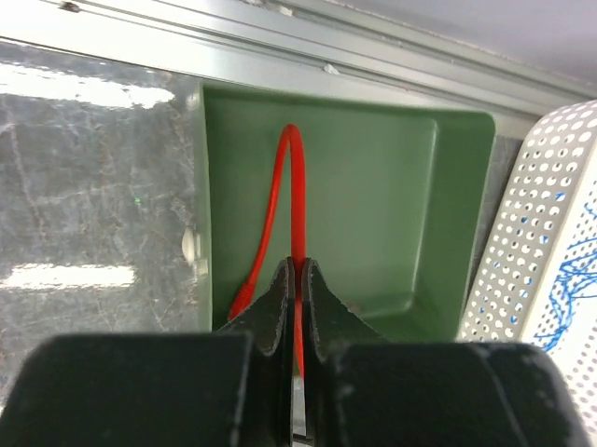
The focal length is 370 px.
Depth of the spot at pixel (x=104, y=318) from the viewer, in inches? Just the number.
9.9
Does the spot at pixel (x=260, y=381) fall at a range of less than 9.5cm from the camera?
Yep.
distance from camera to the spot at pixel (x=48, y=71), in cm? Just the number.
20.4
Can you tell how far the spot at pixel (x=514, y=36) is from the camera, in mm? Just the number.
293
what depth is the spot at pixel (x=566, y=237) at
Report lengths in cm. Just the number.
26.2
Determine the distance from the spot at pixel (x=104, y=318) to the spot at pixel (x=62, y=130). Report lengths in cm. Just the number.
12.6
